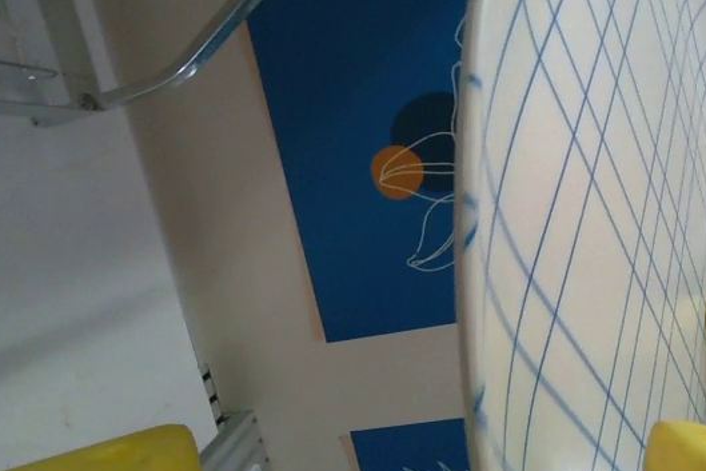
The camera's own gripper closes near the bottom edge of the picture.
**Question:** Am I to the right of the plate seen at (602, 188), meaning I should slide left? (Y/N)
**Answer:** N

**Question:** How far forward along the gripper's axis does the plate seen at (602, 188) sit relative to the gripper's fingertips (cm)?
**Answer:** 4.1

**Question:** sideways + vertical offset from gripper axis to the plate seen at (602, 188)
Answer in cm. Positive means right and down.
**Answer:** 4.0, -3.5

